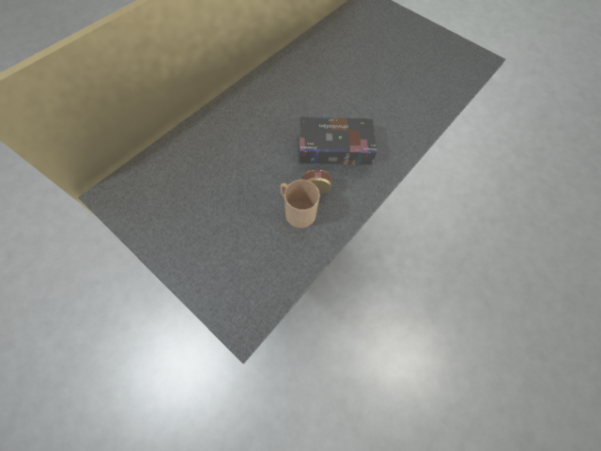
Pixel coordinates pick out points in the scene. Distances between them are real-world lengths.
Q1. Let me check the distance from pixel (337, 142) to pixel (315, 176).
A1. roughly 6.1 inches

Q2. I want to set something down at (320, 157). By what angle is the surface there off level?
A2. roughly 90 degrees

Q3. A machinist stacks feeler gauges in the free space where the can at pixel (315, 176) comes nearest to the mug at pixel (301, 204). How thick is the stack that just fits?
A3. roughly 0.8 inches

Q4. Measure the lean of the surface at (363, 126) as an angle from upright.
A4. roughly 90 degrees

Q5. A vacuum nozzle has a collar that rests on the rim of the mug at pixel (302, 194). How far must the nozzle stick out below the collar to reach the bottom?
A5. roughly 4.2 inches

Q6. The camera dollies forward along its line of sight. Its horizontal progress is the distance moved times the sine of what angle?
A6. roughly 25 degrees

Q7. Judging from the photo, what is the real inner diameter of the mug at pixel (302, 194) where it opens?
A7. roughly 3.4 inches

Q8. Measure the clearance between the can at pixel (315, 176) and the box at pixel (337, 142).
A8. roughly 3.0 inches

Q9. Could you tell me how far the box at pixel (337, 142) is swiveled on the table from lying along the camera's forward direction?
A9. roughly 86 degrees

